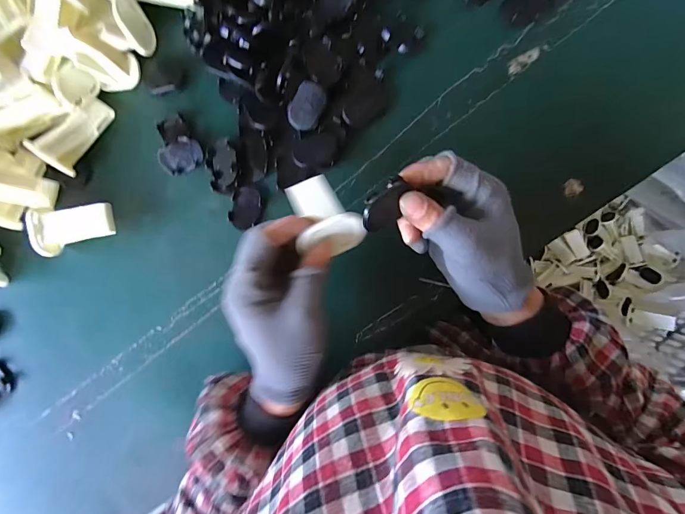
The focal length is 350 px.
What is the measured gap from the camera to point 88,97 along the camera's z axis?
35.3cm

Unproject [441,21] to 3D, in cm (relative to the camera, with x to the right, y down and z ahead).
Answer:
(9.4, -22.3, 33.6)

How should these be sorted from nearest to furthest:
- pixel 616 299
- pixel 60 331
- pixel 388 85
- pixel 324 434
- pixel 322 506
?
pixel 322 506 < pixel 324 434 < pixel 388 85 < pixel 60 331 < pixel 616 299

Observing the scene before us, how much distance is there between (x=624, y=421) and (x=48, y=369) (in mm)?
538

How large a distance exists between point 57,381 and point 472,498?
1.405 ft

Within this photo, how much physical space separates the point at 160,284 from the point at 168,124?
16.1 cm

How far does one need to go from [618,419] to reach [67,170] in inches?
20.84

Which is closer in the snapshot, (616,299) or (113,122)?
(113,122)

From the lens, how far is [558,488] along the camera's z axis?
0.167 metres

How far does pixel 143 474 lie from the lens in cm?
35.7

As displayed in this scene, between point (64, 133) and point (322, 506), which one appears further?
point (64, 133)

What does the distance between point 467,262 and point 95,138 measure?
377 millimetres

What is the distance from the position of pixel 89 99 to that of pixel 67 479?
0.389 meters

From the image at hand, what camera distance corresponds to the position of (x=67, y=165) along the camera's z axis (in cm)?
34.7

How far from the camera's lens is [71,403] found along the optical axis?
1.206 ft

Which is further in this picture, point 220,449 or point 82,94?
point 82,94

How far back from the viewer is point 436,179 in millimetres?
248

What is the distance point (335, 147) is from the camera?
33.7 cm

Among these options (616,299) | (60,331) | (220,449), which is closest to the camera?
(220,449)

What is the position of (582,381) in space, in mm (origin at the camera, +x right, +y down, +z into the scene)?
(182, 94, 269)

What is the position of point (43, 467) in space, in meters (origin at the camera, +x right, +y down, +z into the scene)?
(-0.313, 0.221, 0.371)

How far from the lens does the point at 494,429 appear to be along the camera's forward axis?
0.163m

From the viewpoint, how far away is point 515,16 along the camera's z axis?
12.95 inches
